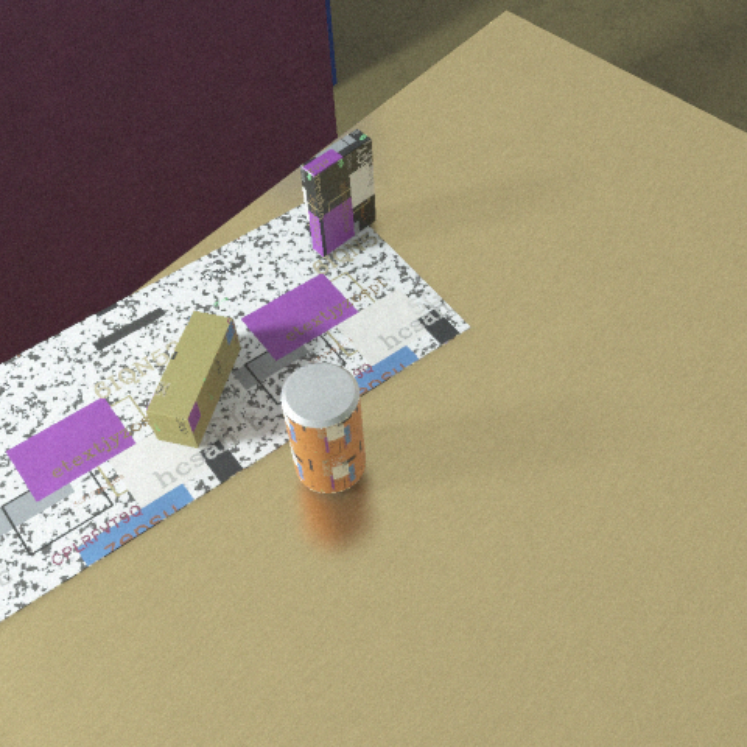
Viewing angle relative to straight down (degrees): 35
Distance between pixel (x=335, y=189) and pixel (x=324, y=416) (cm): 29.6
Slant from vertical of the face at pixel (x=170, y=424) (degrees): 1
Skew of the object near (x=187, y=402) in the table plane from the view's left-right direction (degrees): 75
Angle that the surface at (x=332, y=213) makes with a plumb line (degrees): 0
